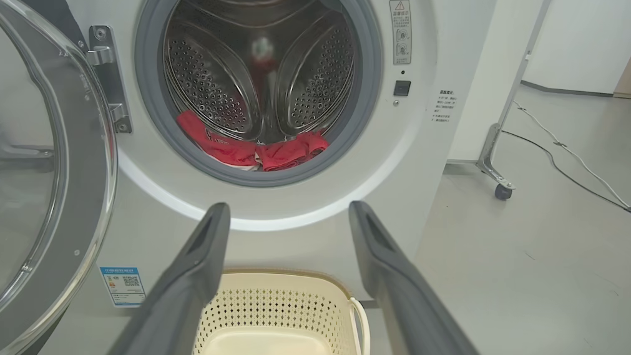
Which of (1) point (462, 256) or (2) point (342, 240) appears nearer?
(2) point (342, 240)

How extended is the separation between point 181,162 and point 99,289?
0.944 feet

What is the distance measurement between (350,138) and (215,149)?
18.5 centimetres

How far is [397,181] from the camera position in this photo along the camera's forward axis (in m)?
0.436

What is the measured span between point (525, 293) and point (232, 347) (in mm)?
753

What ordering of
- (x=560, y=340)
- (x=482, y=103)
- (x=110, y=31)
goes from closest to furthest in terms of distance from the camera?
(x=110, y=31), (x=560, y=340), (x=482, y=103)

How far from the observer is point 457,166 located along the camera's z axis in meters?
1.199

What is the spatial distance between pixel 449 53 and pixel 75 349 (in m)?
0.660

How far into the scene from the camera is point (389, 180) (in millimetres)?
433

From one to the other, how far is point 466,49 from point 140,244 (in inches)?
19.49

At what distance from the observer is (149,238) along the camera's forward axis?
0.423 metres

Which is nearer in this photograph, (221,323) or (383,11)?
(383,11)

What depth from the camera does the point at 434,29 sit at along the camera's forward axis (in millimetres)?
342

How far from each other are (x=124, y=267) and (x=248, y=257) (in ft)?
0.626

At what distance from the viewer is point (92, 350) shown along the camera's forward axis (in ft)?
1.455

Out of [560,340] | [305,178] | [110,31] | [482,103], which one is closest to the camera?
[110,31]

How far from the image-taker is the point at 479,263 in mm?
904

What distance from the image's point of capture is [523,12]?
873 millimetres

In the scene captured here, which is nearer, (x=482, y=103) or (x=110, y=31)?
(x=110, y=31)

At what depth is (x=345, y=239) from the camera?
481mm

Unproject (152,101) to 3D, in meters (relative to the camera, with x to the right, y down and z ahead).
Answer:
(-0.188, -0.088, 0.333)

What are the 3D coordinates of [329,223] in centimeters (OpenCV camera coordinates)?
(2.1, 6.8, 45.8)

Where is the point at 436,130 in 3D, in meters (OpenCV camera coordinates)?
(0.153, -0.059, 0.401)
